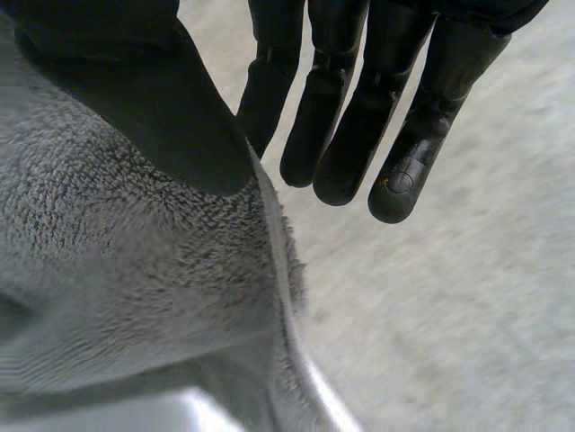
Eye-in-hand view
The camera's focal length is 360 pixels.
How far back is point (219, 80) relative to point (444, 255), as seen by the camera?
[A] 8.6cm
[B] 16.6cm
B
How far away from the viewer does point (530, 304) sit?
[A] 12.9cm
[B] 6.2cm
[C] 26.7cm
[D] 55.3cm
D
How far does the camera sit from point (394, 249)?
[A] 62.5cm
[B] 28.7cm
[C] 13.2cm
A
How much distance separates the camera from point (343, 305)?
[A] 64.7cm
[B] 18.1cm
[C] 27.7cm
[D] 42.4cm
A
